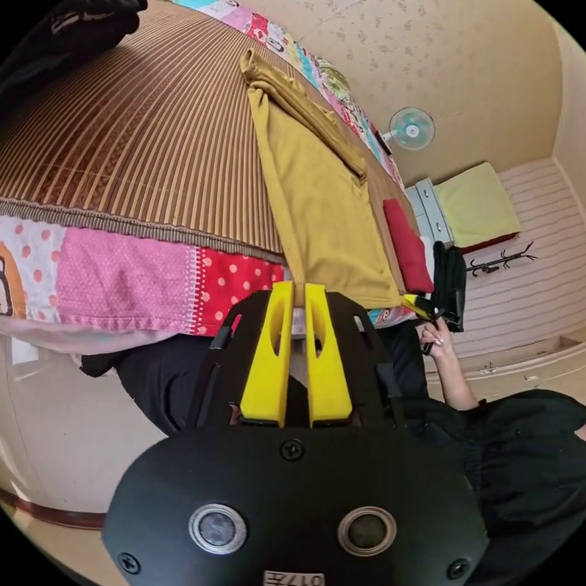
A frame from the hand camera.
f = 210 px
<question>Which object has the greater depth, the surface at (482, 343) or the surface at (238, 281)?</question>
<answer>the surface at (482, 343)</answer>
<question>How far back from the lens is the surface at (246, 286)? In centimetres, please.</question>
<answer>22.7 cm</answer>
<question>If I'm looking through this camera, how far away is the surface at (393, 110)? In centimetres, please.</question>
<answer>131.3 cm</answer>
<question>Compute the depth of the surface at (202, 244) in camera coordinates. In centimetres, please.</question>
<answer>19.6 cm</answer>
